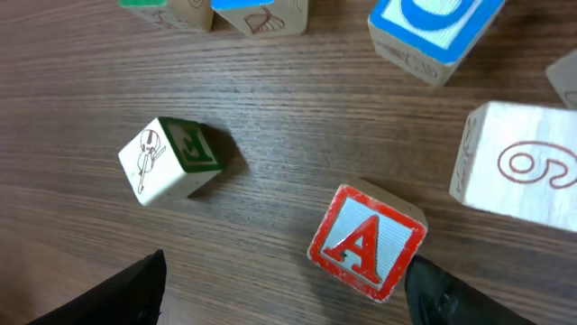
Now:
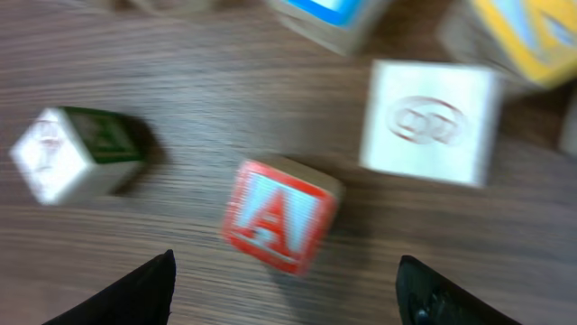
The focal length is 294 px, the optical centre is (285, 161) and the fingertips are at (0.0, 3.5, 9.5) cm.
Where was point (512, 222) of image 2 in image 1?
out of view
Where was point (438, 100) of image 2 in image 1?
[562, 147]
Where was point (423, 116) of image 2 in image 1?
[541, 161]
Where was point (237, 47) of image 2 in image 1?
[326, 71]
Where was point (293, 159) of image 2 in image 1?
[376, 184]
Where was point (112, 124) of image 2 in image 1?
[199, 134]
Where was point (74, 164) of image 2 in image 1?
[169, 171]
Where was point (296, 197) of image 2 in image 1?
[389, 226]
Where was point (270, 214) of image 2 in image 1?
[361, 239]
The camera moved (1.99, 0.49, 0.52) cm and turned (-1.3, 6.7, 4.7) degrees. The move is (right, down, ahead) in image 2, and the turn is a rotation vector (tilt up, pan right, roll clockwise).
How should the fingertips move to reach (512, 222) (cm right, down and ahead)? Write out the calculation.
Same point in image 1: out of view, so can't triangulate
Depth by eye ≈ 10.1 cm
Right of the camera = (x - centre x) · depth / focal length = (512 - 285) · 10.1 / 294 = 7.8 cm
Down from the camera = (y - centre y) · depth / focal length = (222 - 161) · 10.1 / 294 = 2.1 cm
From the fingertips = (right, down, depth) - fingertips = (7.8, 2.1, 10.1) - (0.0, 3.5, 9.5) = (7.8, -1.4, 0.6) cm
Between the fingers? no
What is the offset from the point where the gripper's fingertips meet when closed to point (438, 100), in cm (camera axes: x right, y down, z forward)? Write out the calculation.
Same point in image 1: (562, 147)
Lens distortion: small
With the camera's turn undone = (562, 147) rotated by (1.3, -6.7, -4.7) degrees = (502, 123)
Disparity in x = 502 - 438 = 64 px
Pixels from centre = 502 - 285 = 217 px
Depth = (focal length · move right - pixels from centre · move ahead) / disparity = (294 · 1.99 - 217 · 0.52) / 64 = (585.06 - 112.84) / 64 = 472.22 / 64 = 7.4 cm
Right of the camera = (x - centre x) · depth / focal length = (438 - 285) · 7.4 / 294 = 3.9 cm
Down from the camera = (y - centre y) · depth / focal length = (100 - 161) · 7.4 / 294 = -1.5 cm
From the fingertips = (right, down, depth) - fingertips = (3.9, -1.5, 7.4) - (0.0, 3.5, 9.5) = (3.9, -5.0, -2.1) cm
Between the fingers? no
